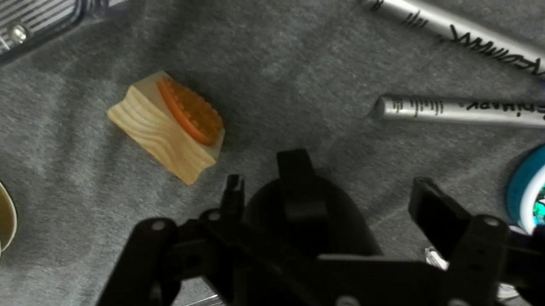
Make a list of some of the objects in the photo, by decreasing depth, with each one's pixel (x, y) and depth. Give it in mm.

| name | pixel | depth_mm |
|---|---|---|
| blue round container | [526, 189] | 205 |
| silver marker | [387, 107] | 187 |
| silver marker | [516, 50] | 169 |
| orange plastic piece | [195, 115] | 159 |
| wooden block | [143, 114] | 144 |

